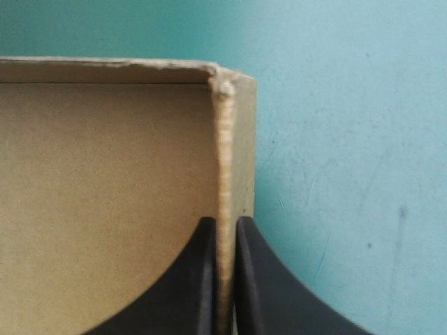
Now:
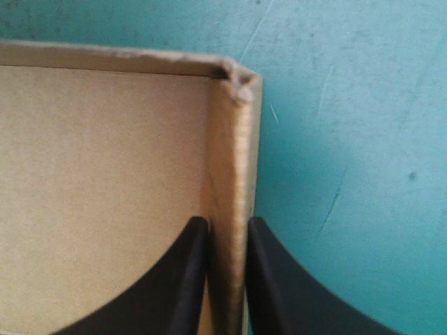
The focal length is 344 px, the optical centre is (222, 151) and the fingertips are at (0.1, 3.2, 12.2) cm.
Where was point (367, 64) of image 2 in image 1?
[336, 177]
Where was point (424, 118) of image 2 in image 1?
[372, 209]
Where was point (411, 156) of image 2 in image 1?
[368, 233]
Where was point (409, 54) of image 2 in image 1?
[360, 172]
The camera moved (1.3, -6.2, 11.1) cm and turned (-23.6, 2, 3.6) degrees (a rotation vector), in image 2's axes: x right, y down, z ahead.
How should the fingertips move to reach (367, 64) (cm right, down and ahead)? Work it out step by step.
Same point in image 1: (336, 177)
Lens distortion: small
With the camera's turn undone = (336, 177) rotated by (23.6, -2, -3.6) degrees = (326, 24)
Disparity in x = 326 - 367 = -41 px
Pixels from centre = 326 - 222 = 104 px
Depth = (focal length * move right - pixels from centre * move ahead) / disparity = (344 * 1.3 - 104 * 11.1) / (-41) = (447.2 - 1154.4) / (-41) = -707.2 / (-41) = 17.2 cm
Right of the camera = (x - centre x) * depth / focal length = (367 - 222) * 17.2 / 344 = 7.2 cm
Down from the camera = (y - centre y) * depth / focal length = (64 - 151) * 17.2 / 344 = -4.3 cm
From the fingertips = (right, down, depth) - fingertips = (7.2, -4.3, 17.2) - (0.1, 3.2, 12.2) = (7.1, -7.5, 5.0) cm
Between the fingers? no
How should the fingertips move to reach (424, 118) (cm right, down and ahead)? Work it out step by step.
Same point in image 1: (372, 209)
Lens distortion: small
With the camera's turn undone = (372, 209) rotated by (23.6, -2, -3.6) degrees = (360, 56)
Disparity in x = 360 - 424 = -64 px
Pixels from centre = 360 - 222 = 138 px
Depth = (focal length * move right - pixels from centre * move ahead) / disparity = (344 * 1.3 - 138 * 11.1) / (-64) = (447.2 - 1531.8) / (-64) = -1084.6 / (-64) = 16.9 cm
Right of the camera = (x - centre x) * depth / focal length = (424 - 222) * 16.9 / 344 = 9.9 cm
Down from the camera = (y - centre y) * depth / focal length = (118 - 151) * 16.9 / 344 = -1.6 cm
From the fingertips = (right, down, depth) - fingertips = (9.9, -1.6, 16.9) - (0.1, 3.2, 12.2) = (9.8, -4.8, 4.7) cm
Between the fingers? no
